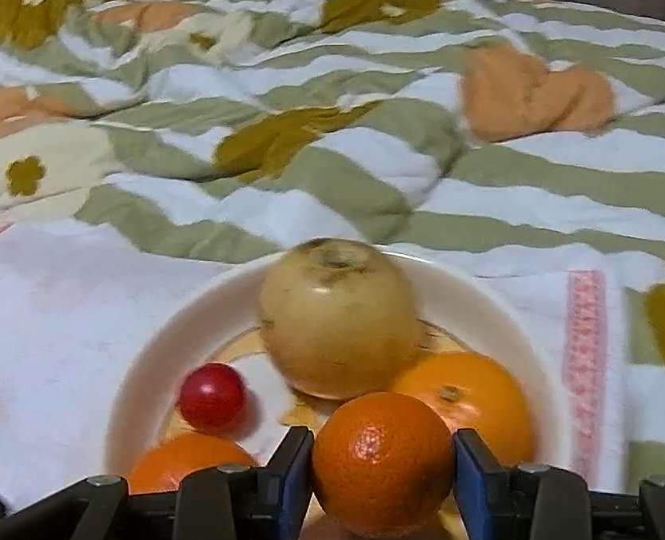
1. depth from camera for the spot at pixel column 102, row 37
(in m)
0.995 metres
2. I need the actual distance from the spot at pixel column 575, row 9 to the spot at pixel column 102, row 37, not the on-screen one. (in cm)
88.5 centimetres
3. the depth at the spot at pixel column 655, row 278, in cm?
46.3 centimetres
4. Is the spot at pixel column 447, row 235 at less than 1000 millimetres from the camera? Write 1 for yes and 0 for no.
1
